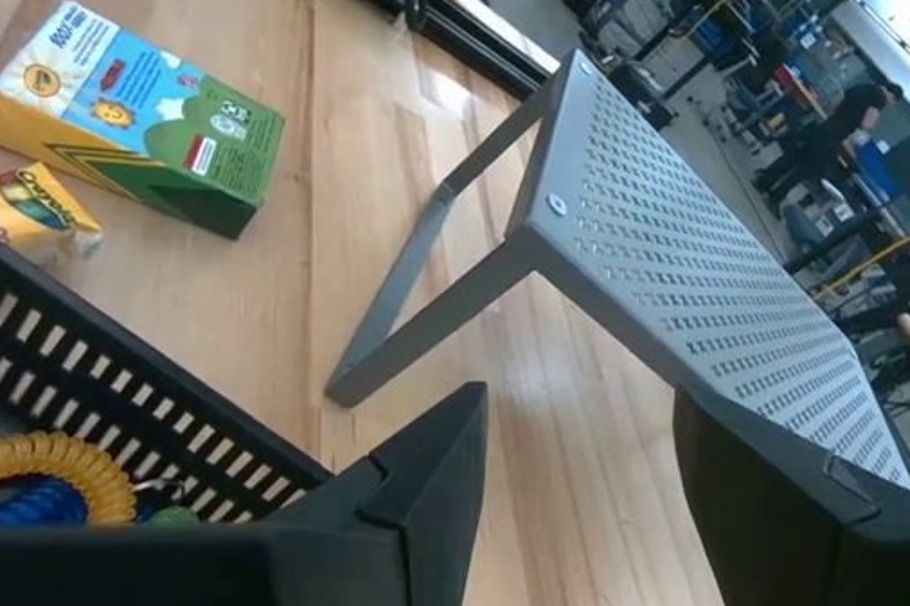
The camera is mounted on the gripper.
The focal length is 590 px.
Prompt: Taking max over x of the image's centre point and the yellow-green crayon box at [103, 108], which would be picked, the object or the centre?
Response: the centre

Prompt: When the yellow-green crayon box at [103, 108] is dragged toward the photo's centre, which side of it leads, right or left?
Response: right

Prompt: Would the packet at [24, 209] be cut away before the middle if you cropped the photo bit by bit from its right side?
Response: no

